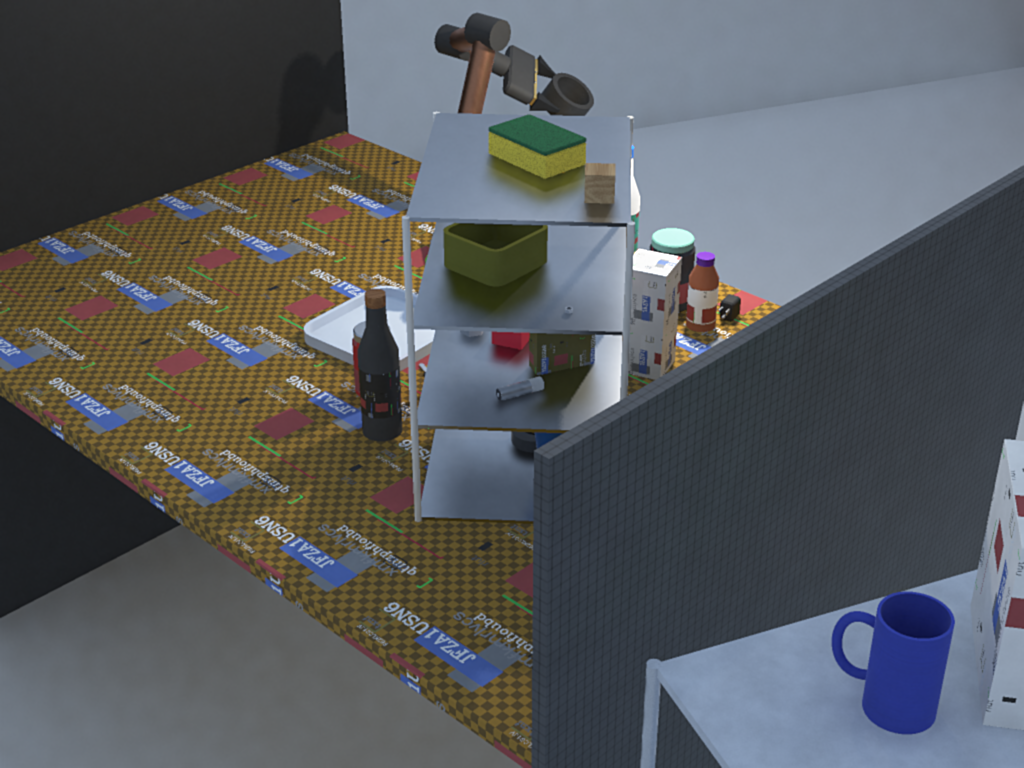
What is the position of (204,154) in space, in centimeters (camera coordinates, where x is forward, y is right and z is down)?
(298.8, -61.8, -46.1)

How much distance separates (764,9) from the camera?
529.8 centimetres

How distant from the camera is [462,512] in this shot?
2.034 metres

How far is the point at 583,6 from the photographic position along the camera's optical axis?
16.458 feet

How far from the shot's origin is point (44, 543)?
3054 millimetres

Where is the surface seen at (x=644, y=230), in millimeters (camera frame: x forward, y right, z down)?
(4611, 411, -476)

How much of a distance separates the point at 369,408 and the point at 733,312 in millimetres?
682

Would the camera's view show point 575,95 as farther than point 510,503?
Yes

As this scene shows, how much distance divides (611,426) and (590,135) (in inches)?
26.17

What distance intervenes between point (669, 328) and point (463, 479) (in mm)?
445

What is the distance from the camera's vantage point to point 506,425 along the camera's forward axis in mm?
1947

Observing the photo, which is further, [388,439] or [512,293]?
[388,439]

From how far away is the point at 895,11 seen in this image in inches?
217.41

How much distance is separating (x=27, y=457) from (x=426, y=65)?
2.390 m

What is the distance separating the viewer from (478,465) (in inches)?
83.89

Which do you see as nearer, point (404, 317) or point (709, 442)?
point (709, 442)

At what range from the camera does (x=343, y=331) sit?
8.109 ft

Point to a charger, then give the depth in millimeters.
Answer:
(730, 307), 2488 millimeters
